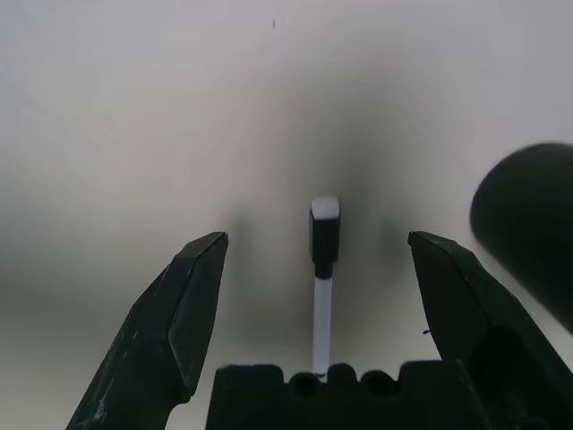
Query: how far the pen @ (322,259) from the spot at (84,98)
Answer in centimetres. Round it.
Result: around 12 cm
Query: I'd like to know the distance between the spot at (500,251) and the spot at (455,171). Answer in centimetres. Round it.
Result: around 4 cm
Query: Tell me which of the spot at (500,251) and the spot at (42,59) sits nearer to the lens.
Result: the spot at (42,59)
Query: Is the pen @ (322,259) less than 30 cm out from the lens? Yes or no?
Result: yes
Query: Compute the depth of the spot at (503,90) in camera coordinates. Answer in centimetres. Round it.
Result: around 14 cm
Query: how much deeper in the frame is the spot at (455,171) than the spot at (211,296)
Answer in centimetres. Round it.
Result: around 5 cm
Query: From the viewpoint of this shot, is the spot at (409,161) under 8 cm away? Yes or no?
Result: no
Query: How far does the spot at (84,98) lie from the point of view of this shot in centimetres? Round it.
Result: around 13 cm
